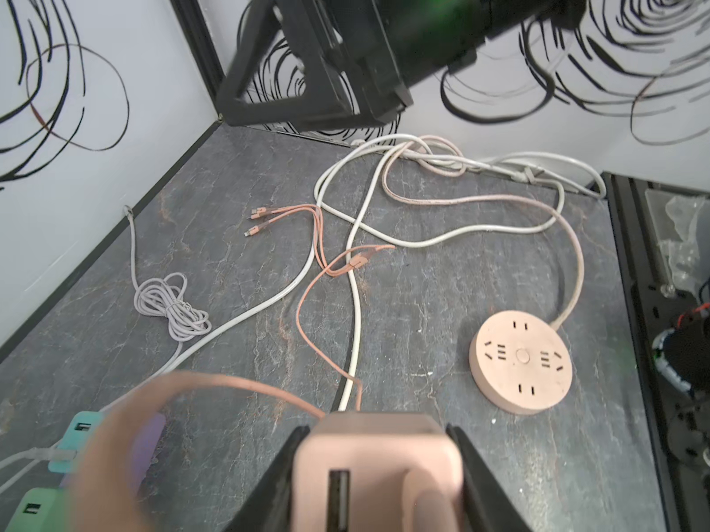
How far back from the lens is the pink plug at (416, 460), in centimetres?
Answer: 6.7 centimetres
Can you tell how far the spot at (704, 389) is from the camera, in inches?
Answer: 11.0 inches
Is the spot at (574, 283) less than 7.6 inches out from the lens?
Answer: no
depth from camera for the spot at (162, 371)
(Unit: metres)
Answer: 0.336 metres
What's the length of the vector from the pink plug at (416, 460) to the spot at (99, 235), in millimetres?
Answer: 580 millimetres
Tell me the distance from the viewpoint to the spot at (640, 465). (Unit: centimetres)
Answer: 26.8 centimetres
